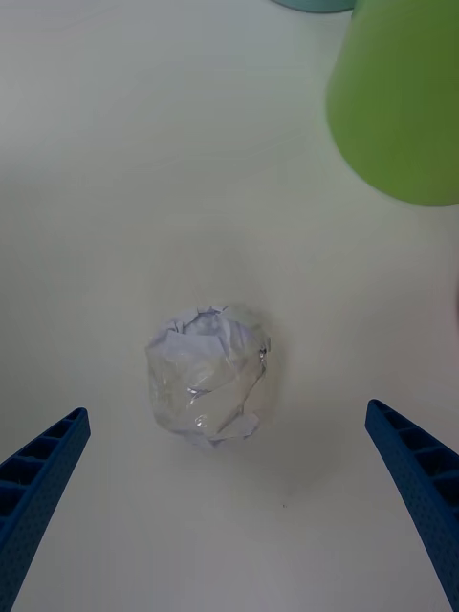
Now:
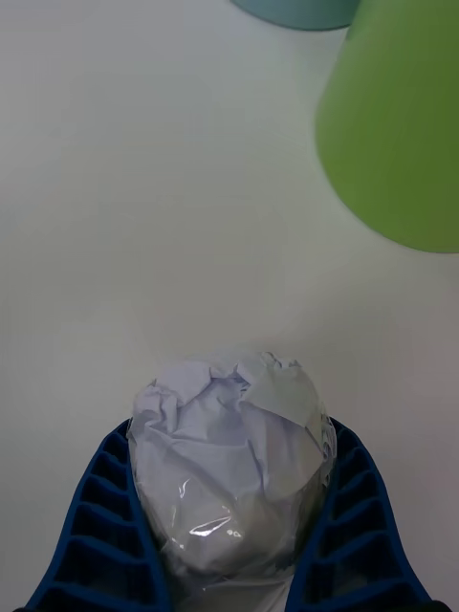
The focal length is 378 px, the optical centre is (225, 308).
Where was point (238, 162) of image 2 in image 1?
[257, 131]
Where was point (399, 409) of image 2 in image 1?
[382, 328]
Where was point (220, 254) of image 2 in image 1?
[241, 206]
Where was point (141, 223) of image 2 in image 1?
[180, 182]
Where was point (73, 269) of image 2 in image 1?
[129, 218]
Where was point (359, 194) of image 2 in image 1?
[354, 155]
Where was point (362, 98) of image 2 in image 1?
[352, 76]
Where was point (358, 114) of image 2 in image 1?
[350, 89]
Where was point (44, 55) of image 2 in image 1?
[103, 50]
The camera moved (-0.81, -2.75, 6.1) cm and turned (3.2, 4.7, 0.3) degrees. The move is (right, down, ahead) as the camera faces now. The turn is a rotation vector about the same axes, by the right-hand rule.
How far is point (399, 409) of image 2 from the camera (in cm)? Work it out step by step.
Same point in image 1: (382, 328)
Lens distortion: small
Without the rotation = (382, 328) rotated by (-3.2, -4.7, -0.3) degrees = (348, 348)
Parallax in y = 348 - 409 = -61 px
Pixels from centre = 348 - 308 = 40 px
Depth = (focal length * move down - pixels from centre * move ahead) / parallax = (378 * (-2.75) - 40 * 6.1) / (-61) = (-1039.5 - 244) / (-61) = -1283.5 / (-61) = 21.0 cm
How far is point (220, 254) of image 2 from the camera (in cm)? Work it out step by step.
Same point in image 1: (241, 206)
Lens distortion: small
Without the rotation = (241, 206) rotated by (-3.2, -4.7, -0.3) degrees = (209, 228)
Parallax in y = 228 - 254 = -26 px
Pixels from centre = 228 - 308 = -80 px
Depth = (focal length * move down - pixels from centre * move ahead) / parallax = (378 * (-2.75) - (-80) * 6.1) / (-26) = (-1039.5 - (-488)) / (-26) = -551.5 / (-26) = 21.2 cm
